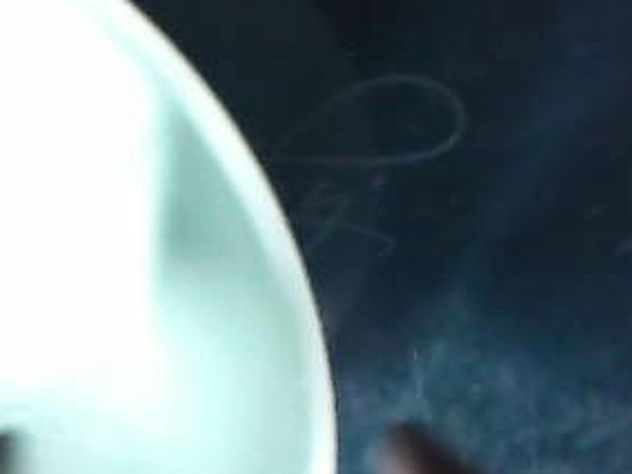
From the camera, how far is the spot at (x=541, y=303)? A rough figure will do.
15 cm
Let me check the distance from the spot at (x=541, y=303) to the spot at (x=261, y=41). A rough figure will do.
5 cm
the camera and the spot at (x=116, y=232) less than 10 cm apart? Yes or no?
no
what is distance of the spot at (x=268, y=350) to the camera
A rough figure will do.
11 cm
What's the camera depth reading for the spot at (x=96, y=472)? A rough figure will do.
14 cm
